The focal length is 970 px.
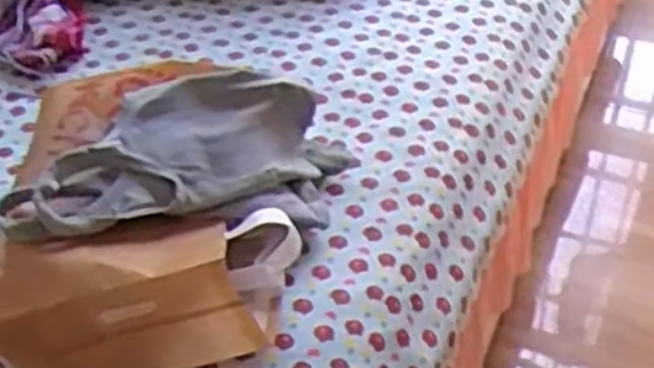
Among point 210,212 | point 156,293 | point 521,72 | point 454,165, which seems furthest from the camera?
point 521,72

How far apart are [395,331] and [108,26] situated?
646mm

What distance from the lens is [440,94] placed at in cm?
127.4

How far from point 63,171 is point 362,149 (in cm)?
39.1

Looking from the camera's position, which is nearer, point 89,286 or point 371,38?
point 89,286

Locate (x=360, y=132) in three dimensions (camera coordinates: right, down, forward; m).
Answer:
(0.043, -0.066, 1.235)

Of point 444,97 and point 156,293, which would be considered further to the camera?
point 444,97

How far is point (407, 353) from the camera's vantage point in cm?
103.3

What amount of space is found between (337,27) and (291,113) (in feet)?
0.970

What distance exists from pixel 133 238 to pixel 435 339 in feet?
1.155

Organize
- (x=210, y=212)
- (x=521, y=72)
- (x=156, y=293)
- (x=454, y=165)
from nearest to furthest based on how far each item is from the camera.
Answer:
(x=156, y=293) → (x=210, y=212) → (x=454, y=165) → (x=521, y=72)

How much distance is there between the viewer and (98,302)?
2.858 ft

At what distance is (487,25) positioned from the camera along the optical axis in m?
1.395

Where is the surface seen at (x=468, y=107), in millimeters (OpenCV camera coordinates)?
(185, -99, 1265)

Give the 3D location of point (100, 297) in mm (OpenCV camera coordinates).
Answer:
(-202, 101, 868)

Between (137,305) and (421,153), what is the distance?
1.486ft

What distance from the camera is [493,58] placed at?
135.1cm

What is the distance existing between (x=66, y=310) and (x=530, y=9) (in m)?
0.849

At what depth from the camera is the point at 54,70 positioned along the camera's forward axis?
1.325 m

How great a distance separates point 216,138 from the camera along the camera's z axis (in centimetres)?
102.1

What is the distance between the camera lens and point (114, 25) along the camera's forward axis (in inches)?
55.10

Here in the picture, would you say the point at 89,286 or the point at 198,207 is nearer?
the point at 89,286

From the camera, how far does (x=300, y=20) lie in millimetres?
1398
